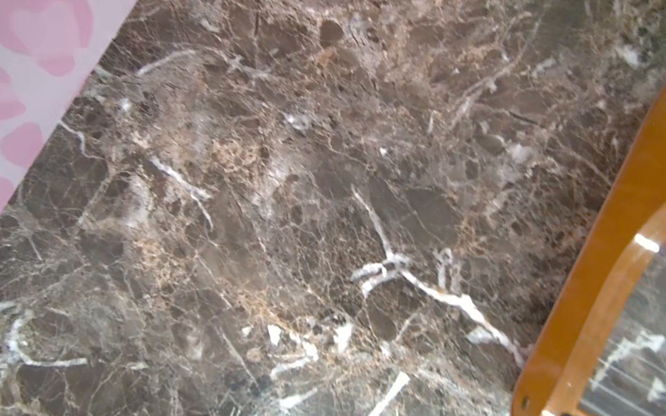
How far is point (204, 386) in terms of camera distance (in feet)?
0.699

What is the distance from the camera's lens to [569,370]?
132 millimetres

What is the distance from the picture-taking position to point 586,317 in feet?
0.440

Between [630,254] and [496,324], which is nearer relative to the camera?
[630,254]

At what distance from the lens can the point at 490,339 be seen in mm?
179

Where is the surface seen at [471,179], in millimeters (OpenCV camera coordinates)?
(79, -15, 197)

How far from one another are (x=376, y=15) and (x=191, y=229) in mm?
168

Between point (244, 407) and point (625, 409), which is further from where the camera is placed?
point (244, 407)

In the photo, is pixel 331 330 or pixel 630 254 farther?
pixel 331 330

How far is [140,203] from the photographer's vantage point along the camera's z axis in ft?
0.802

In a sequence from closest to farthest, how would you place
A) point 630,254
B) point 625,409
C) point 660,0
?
point 630,254 < point 625,409 < point 660,0

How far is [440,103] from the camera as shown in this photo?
0.687 ft

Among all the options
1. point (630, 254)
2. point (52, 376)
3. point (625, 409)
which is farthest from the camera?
point (52, 376)

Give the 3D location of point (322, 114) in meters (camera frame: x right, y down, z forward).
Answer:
(-0.005, -0.053, 0.226)

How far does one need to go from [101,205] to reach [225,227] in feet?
0.279

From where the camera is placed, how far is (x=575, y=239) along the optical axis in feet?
0.580

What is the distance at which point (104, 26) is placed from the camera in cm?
30.6

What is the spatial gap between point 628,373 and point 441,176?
13.4 cm

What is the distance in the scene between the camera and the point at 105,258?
0.798 feet

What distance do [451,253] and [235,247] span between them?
126mm

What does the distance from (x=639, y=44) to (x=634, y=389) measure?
175 mm

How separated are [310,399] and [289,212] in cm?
10.0

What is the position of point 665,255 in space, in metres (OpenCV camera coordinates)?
(0.172, 0.023, 0.164)
